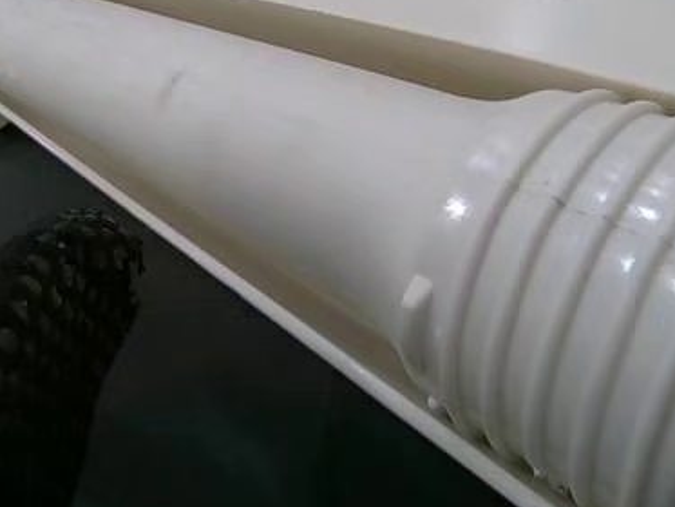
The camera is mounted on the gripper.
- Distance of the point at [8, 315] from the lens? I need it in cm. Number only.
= 6.7
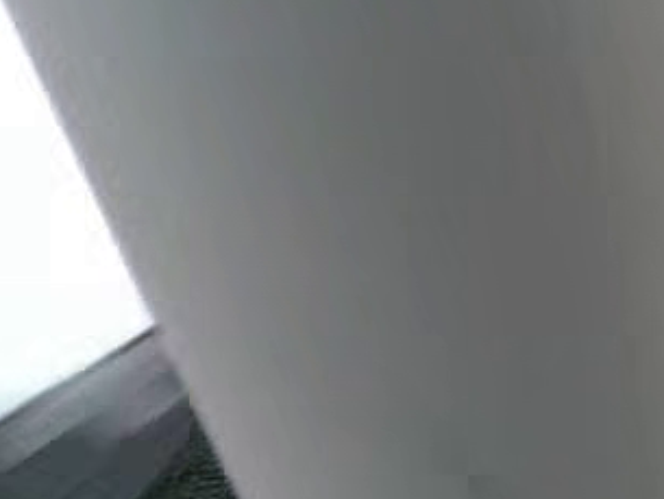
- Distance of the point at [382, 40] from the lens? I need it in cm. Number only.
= 4.7
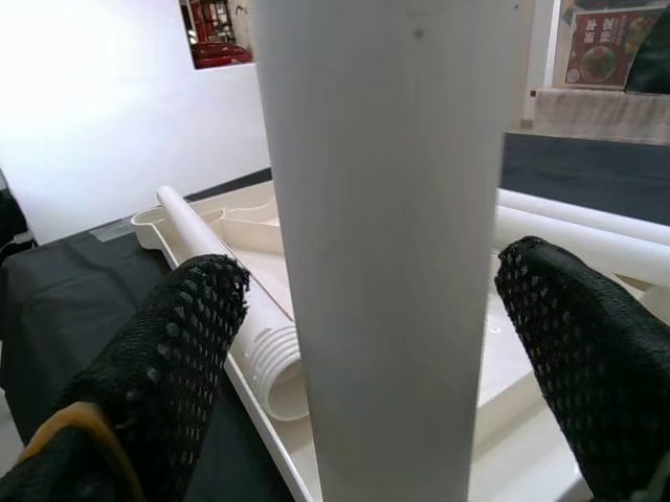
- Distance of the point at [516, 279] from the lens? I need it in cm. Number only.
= 9.0
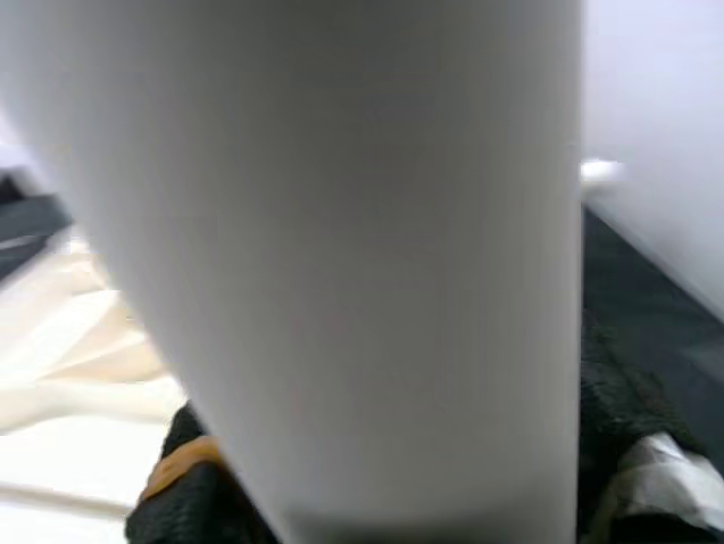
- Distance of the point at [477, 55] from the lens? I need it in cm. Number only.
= 4.1
